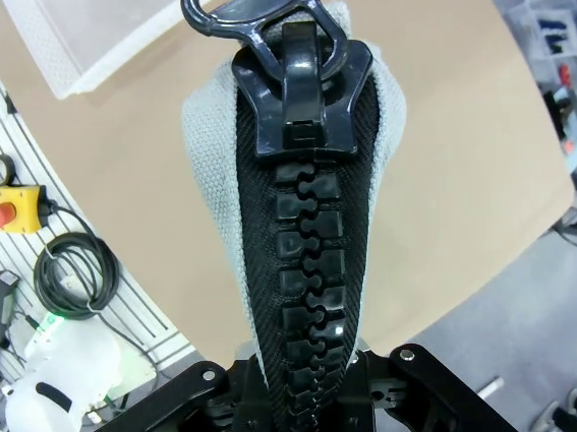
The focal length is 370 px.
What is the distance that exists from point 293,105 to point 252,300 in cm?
4.3

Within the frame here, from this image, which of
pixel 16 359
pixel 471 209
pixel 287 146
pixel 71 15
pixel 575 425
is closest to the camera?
pixel 287 146

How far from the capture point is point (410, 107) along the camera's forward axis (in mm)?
412

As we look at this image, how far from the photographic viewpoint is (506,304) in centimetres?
154.5

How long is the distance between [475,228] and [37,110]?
0.59m

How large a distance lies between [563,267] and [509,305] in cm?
39.0

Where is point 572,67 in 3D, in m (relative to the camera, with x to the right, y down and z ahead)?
(1.323, -0.693, 1.258)

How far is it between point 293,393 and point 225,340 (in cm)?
41.0

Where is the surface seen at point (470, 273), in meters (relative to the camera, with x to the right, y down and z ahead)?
(0.255, 0.081, 0.473)

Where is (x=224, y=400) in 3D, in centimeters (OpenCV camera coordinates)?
(-1.8, 5.2, 9.4)

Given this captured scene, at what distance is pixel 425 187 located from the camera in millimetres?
438

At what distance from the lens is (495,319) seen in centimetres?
156.0

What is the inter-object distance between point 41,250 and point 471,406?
2.183ft

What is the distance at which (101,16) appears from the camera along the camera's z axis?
0.35 m

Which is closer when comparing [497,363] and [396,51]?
[396,51]

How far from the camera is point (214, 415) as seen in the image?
0.310 ft

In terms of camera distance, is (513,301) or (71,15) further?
(513,301)

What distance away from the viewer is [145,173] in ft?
1.33

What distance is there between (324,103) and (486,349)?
1945 millimetres

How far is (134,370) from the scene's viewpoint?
593mm

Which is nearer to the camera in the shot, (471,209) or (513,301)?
(471,209)

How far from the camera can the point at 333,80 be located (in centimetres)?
8.2

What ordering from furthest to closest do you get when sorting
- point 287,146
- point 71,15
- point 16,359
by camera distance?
point 16,359 → point 71,15 → point 287,146
